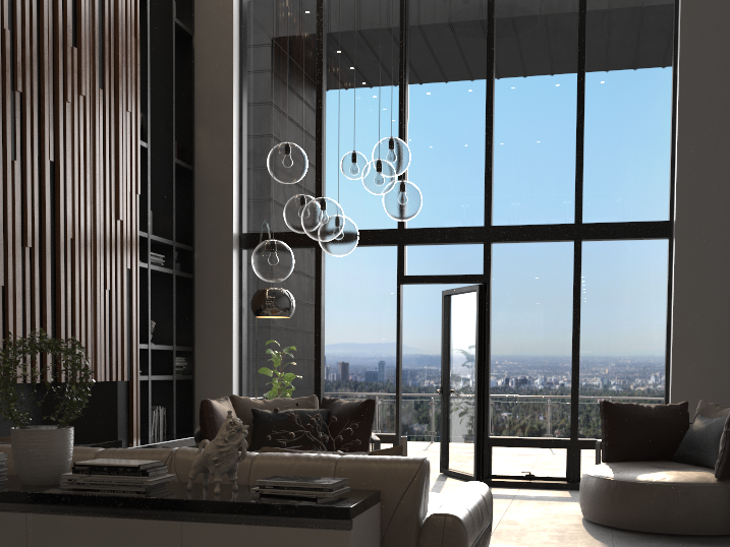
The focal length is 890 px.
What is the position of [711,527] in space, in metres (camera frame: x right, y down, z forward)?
(2.33, 1.70, 5.79)

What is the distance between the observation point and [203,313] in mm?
9255

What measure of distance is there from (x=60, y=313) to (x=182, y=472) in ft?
12.2

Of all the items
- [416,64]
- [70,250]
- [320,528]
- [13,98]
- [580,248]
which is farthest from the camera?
[416,64]

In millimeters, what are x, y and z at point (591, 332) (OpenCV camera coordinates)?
(2166, 571, 8531)

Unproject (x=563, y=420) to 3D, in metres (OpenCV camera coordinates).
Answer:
(1.92, 1.42, 8.50)

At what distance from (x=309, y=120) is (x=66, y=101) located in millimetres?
3034

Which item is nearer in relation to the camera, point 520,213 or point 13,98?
point 13,98

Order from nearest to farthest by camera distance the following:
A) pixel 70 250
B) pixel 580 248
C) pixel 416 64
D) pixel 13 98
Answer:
pixel 13 98
pixel 70 250
pixel 580 248
pixel 416 64

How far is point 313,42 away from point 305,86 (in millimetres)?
449

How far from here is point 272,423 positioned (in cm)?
721

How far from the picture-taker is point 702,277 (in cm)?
809

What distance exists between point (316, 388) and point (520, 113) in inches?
132

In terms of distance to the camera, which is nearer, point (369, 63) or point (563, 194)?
point (563, 194)

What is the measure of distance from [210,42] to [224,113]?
737mm

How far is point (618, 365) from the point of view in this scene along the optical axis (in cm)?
843

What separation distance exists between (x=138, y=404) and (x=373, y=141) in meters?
3.55

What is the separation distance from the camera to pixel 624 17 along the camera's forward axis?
8783 mm

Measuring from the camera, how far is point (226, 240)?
927 centimetres

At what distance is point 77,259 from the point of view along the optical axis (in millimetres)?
6911

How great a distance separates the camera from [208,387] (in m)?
9.16

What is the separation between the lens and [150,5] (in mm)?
9181
